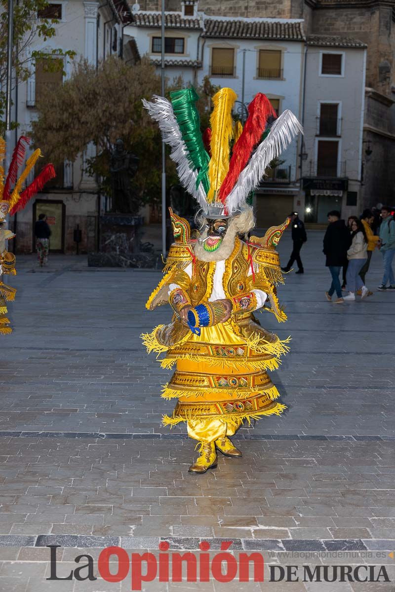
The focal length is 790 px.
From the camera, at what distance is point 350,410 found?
7.13 metres

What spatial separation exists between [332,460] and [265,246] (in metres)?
1.62

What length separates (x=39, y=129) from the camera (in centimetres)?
2647

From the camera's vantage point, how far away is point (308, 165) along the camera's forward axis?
154 feet

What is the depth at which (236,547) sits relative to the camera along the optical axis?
4191mm

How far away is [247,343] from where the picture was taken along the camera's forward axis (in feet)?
17.8

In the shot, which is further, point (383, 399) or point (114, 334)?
point (114, 334)

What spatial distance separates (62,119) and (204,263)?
21428 millimetres

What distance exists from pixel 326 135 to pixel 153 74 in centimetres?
2251

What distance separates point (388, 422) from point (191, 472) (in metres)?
2.16

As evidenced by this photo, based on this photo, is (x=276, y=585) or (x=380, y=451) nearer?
(x=276, y=585)

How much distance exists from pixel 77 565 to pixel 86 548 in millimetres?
194

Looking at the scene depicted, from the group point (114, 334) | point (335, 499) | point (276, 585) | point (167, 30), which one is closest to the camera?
point (276, 585)

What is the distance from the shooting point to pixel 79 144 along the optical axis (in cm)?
2594

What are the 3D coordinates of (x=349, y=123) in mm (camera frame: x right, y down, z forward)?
(9058, -10325, 47250)

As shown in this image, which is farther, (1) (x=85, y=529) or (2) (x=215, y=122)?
(2) (x=215, y=122)

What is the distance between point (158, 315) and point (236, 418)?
294 inches

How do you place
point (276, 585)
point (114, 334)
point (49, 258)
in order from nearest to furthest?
point (276, 585)
point (114, 334)
point (49, 258)

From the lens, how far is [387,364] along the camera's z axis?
9297 millimetres

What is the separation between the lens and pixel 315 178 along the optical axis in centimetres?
4641

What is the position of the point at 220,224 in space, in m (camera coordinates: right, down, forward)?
(0.16, -0.50, 5.53)

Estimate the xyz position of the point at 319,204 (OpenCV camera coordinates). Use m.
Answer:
(7.24, -5.42, 46.91)

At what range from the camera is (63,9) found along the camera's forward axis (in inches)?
1123
